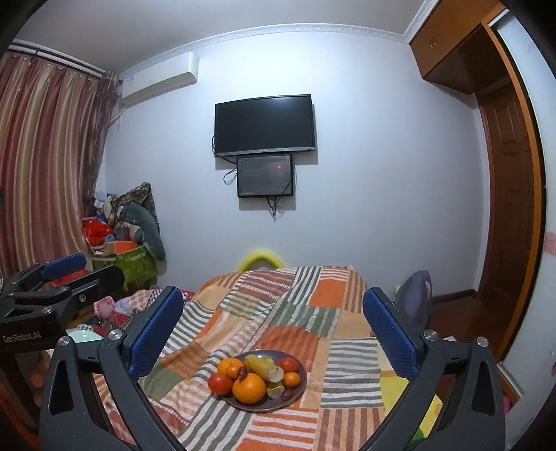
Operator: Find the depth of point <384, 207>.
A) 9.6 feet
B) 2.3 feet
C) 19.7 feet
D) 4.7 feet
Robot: D
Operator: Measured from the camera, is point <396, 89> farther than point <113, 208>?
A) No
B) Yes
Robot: A
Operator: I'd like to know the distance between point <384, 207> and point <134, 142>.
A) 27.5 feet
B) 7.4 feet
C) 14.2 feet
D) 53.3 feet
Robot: B
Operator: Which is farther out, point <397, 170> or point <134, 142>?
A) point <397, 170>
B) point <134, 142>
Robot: B
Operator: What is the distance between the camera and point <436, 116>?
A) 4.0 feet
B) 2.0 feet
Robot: A
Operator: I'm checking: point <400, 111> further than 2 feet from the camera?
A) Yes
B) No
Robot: A
